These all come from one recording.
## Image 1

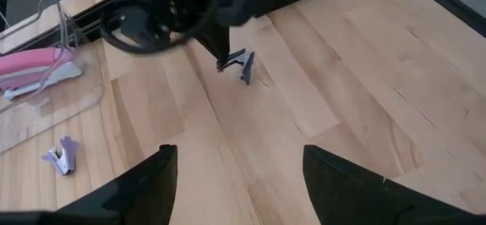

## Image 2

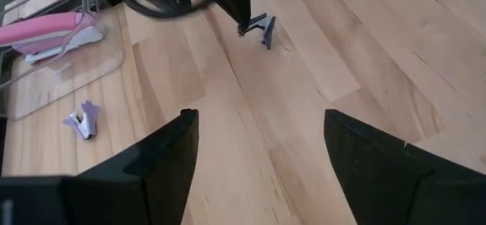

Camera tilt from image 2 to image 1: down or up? up
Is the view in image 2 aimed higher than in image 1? no
